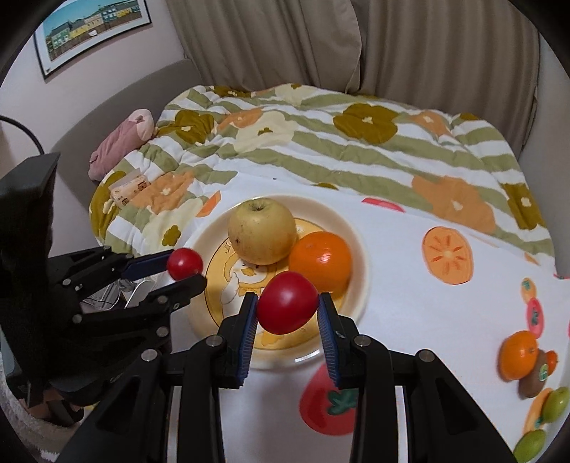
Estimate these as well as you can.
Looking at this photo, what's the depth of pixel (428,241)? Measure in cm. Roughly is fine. roughly 24 centimetres
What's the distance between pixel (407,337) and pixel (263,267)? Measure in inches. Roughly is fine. roughly 7 inches
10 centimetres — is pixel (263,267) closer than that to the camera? no
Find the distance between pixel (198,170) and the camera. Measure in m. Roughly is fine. roughly 0.73 metres
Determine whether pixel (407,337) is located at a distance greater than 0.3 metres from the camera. no
